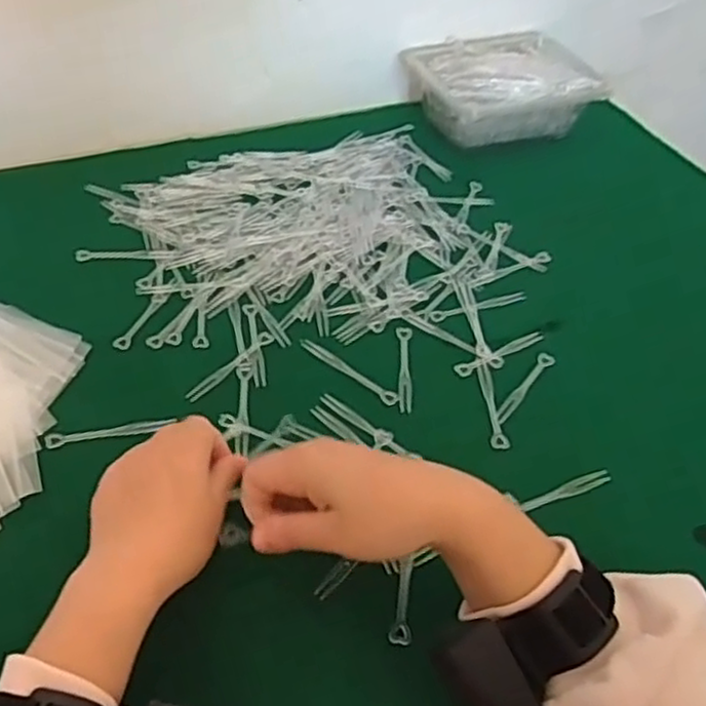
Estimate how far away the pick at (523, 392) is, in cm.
56.0
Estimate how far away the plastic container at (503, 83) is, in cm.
77.6
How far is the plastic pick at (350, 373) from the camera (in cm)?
56.2
